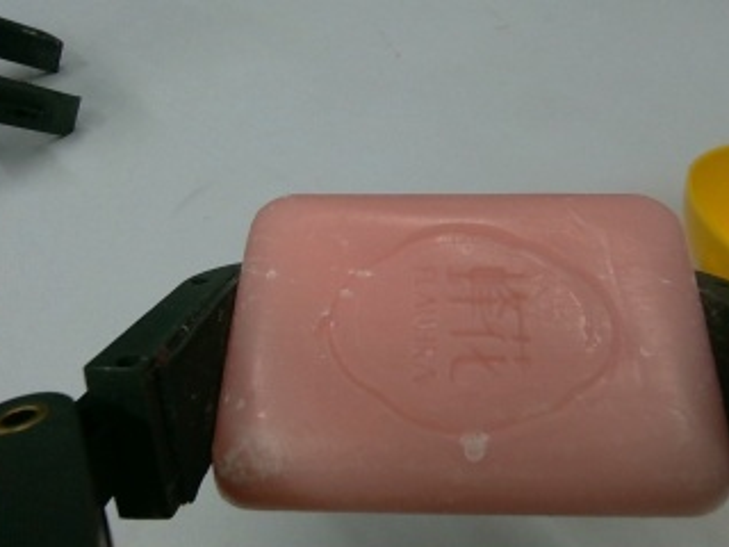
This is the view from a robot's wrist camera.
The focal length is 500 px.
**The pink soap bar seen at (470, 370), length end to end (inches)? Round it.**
3 inches

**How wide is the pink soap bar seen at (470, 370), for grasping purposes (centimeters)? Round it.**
5 centimeters

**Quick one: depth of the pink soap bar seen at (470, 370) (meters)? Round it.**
0.07 meters

